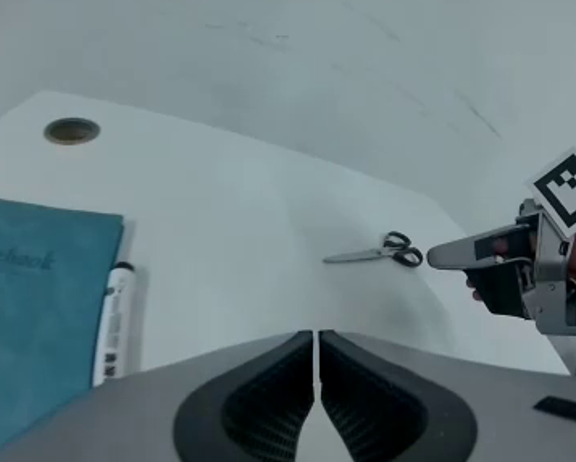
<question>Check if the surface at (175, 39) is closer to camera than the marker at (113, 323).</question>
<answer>No</answer>
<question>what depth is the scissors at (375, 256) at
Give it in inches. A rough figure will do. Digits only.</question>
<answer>12</answer>
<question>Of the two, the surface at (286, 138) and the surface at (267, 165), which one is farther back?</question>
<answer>surface at (286, 138)</answer>
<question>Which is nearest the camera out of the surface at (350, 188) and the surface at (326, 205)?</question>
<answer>surface at (326, 205)</answer>
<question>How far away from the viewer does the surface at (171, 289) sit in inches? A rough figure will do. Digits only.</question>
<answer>7</answer>
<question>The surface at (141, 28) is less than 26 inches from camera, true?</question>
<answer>Yes</answer>
